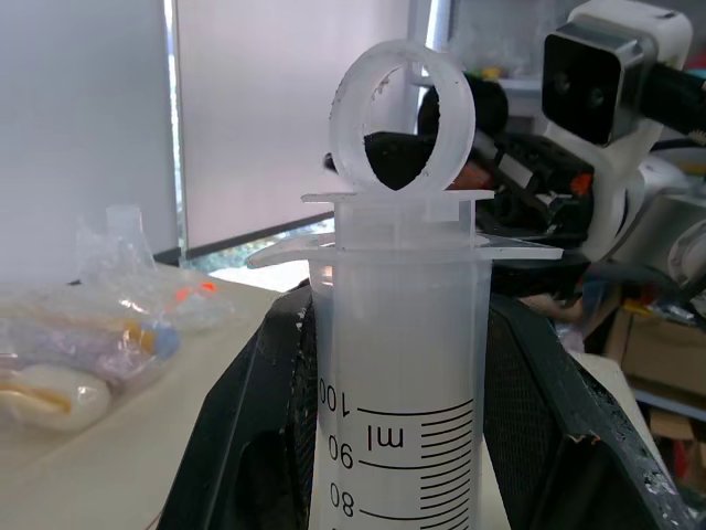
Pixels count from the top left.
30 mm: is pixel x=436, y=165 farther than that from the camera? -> yes
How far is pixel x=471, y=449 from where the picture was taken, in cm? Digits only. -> 9
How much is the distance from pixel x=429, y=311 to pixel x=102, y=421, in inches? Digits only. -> 16
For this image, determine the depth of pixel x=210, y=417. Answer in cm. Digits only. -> 6
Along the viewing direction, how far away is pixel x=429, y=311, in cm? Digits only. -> 8
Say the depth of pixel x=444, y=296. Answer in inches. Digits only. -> 3
